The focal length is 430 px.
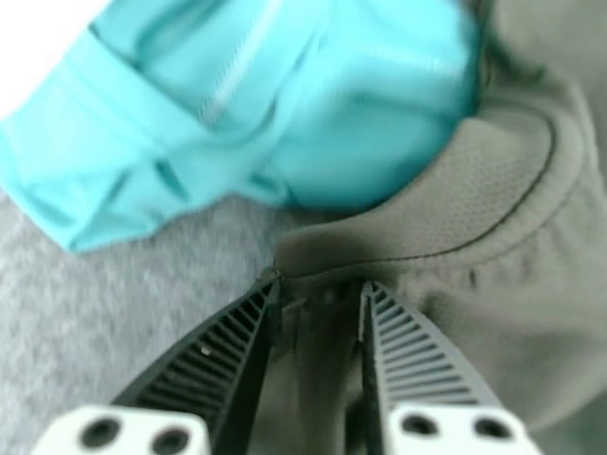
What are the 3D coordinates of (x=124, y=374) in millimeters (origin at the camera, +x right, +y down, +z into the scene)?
(-58, 51, 146)

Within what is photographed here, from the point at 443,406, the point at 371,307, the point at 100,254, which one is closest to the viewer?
the point at 443,406

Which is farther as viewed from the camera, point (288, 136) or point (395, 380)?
point (288, 136)

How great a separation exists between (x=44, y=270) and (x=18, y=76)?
2.56 inches

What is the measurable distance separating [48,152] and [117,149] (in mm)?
23

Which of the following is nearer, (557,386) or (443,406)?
(443,406)

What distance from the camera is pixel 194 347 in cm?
9.9

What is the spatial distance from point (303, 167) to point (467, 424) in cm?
8.9

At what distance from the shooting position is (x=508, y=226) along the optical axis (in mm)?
130

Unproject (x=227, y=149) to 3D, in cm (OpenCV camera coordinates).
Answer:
(-2.1, -2.2, 12.8)

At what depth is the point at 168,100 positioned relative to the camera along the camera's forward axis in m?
0.115

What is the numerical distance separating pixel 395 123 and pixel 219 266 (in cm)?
7.8

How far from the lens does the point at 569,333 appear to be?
0.436 ft

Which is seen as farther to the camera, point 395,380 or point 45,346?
point 45,346

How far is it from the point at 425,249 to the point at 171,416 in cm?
8.9

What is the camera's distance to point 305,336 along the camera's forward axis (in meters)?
0.143

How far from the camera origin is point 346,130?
0.460ft

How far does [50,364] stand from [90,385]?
1.6 centimetres

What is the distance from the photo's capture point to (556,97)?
141mm

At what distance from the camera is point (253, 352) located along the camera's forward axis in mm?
105

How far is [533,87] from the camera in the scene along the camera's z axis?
144 mm

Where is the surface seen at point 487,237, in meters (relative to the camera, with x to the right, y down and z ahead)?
(0.058, 0.004, 0.131)

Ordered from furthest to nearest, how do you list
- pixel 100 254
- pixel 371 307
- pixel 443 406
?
pixel 100 254, pixel 371 307, pixel 443 406
